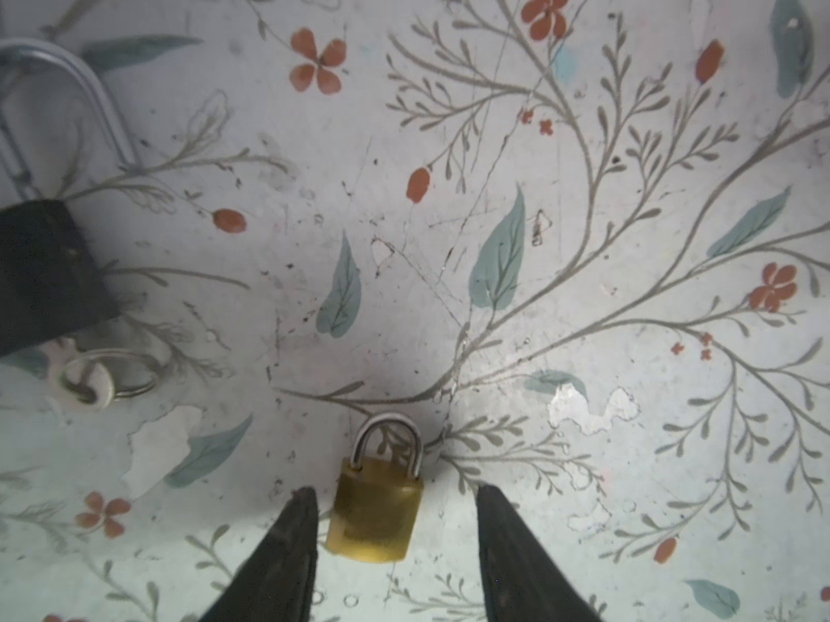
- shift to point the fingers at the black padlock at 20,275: Left: 8.5 cm, then up: 5.9 cm
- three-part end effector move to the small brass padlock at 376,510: Left: 0.6 cm, then down: 0.5 cm, then forward: 0.3 cm
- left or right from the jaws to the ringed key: Left
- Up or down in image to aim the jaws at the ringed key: Up
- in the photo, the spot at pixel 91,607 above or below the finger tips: Below
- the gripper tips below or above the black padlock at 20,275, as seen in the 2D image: Below
